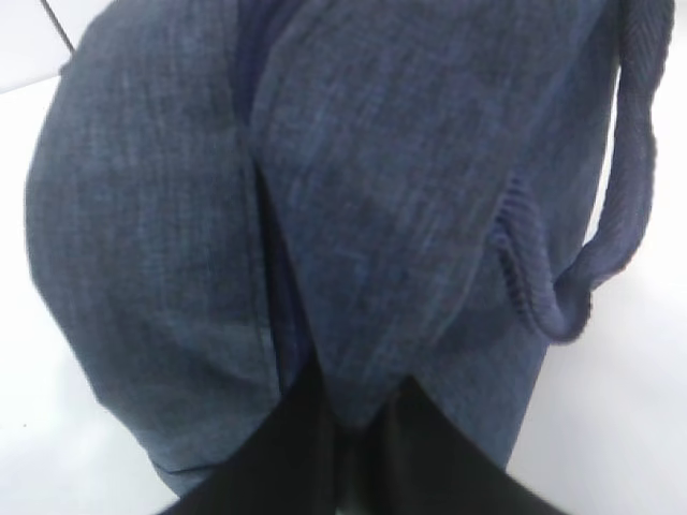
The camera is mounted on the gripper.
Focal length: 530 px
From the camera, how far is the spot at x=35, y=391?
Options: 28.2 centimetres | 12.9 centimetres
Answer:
28.2 centimetres
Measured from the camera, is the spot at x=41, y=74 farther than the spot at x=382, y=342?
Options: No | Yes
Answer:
Yes
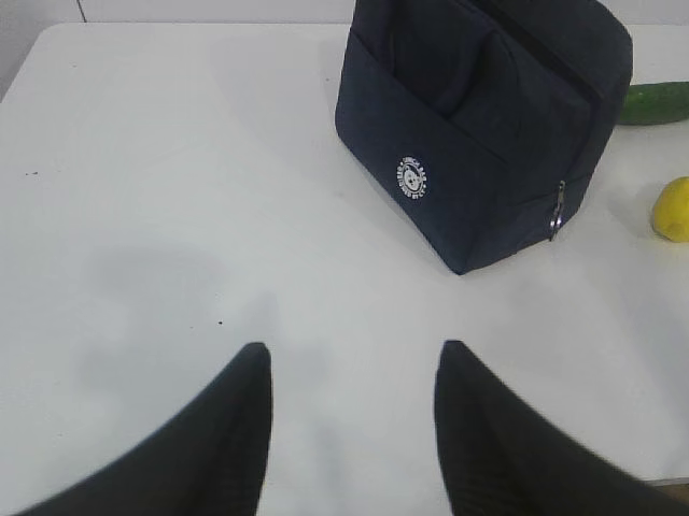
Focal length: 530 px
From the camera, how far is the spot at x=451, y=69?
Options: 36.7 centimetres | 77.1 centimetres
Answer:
36.7 centimetres
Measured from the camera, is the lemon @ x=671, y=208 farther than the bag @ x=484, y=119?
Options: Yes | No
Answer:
Yes
